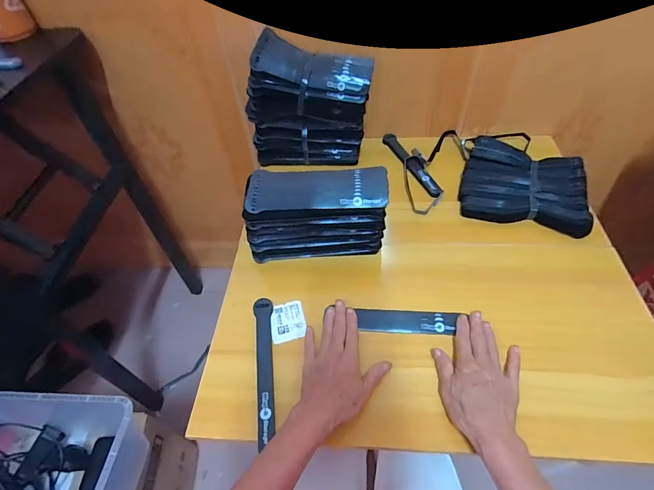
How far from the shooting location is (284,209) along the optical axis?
527mm

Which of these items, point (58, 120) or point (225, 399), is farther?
point (58, 120)

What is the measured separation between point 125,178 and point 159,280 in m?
0.486

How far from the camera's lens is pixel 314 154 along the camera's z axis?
2.367ft

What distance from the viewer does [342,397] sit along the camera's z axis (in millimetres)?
396

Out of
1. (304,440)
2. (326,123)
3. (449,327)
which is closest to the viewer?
(304,440)

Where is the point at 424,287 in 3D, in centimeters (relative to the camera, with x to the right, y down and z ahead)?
(16.2, 7.1, 60.8)

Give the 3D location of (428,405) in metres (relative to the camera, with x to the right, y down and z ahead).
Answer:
(0.125, 0.197, 0.450)

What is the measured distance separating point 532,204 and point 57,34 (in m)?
0.875

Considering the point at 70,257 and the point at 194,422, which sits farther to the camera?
the point at 70,257

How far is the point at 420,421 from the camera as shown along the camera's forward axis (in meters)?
0.440

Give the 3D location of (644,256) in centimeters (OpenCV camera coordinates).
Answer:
(73.2, 2.6, 84.2)

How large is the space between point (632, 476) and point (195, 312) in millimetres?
1141

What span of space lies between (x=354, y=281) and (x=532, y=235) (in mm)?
305

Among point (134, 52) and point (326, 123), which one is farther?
point (134, 52)

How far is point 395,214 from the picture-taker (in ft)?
2.089

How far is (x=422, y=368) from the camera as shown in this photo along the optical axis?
0.479 metres

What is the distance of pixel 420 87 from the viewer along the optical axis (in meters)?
0.733

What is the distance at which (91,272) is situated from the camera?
1260 mm

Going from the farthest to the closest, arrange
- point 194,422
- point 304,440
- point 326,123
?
point 326,123, point 194,422, point 304,440

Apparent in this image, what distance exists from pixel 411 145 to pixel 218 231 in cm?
67.9

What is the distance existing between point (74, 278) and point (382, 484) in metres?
1.169

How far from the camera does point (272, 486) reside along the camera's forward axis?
318mm
